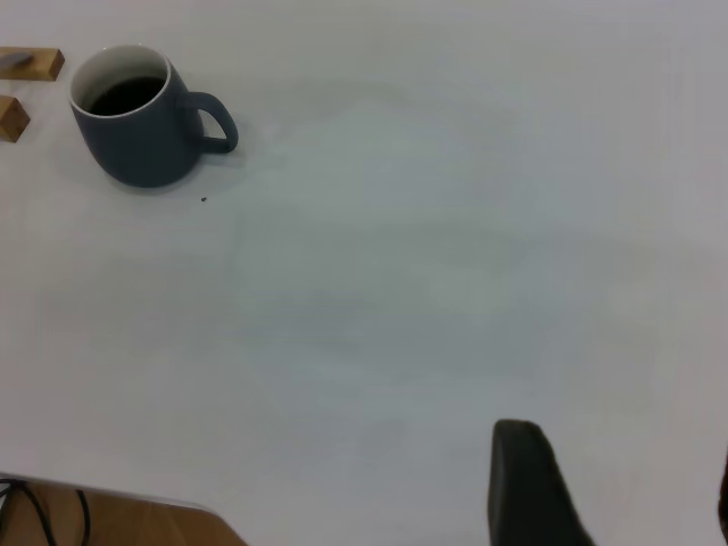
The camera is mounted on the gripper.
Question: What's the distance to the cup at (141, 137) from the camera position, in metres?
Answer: ~0.550 metres.

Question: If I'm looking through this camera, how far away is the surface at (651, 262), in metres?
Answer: ~0.548 metres.

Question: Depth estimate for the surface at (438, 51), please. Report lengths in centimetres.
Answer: ~67.3 centimetres.

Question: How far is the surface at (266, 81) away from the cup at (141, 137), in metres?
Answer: ~0.160 metres.

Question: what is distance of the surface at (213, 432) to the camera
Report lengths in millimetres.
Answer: ~496 millimetres.

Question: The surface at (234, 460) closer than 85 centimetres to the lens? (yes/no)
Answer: Yes.

